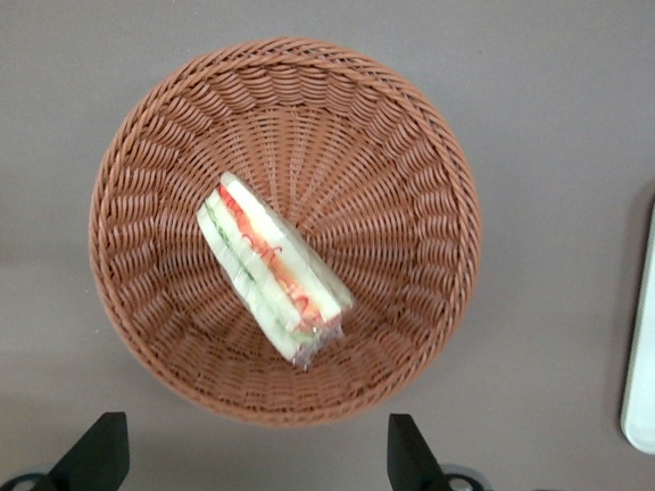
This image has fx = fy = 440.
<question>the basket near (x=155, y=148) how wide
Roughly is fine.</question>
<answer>Best guess: 29 centimetres.</answer>
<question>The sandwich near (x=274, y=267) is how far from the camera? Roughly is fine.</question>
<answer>The sandwich near (x=274, y=267) sits about 29 centimetres away.</answer>
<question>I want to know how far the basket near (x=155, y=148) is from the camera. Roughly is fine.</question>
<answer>The basket near (x=155, y=148) sits about 33 centimetres away.</answer>
